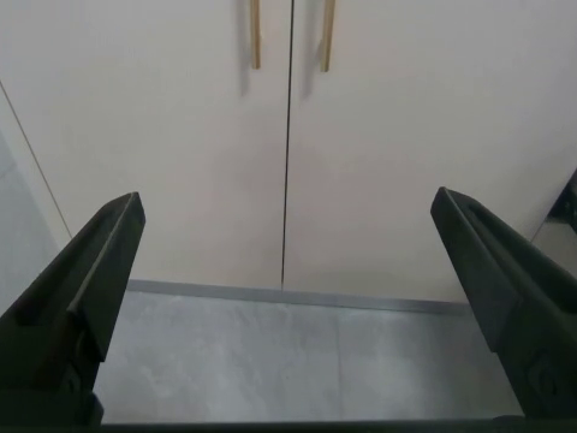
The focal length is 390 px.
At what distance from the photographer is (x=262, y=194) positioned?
638 millimetres

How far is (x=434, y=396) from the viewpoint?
0.791 meters

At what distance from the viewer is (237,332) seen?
87.9 centimetres

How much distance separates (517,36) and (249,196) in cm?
40.6

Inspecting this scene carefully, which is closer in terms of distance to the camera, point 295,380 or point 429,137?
point 429,137

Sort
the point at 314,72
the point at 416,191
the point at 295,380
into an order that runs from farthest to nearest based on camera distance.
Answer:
the point at 295,380 → the point at 416,191 → the point at 314,72

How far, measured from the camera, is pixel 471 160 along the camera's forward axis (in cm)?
57.8

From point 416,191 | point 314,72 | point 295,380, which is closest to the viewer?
point 314,72

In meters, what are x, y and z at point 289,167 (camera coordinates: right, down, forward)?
(-0.001, -0.074, 0.603)

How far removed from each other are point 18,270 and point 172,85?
16.58 inches

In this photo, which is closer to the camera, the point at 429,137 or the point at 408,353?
the point at 429,137

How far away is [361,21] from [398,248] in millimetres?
390

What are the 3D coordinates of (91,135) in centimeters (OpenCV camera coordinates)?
(-29.6, -12.2, 57.3)

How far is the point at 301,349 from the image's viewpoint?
2.799ft

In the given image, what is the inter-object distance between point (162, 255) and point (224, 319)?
24.1 centimetres

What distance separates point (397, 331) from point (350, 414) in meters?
0.221

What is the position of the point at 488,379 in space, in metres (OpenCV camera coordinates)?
(0.402, 0.329, 0.819)

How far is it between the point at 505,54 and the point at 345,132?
20.4 cm

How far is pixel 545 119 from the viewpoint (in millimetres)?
532

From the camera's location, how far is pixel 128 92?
525 millimetres

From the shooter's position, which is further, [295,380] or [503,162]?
[295,380]

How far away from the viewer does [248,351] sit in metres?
0.847

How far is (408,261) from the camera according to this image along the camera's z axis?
73.1 centimetres
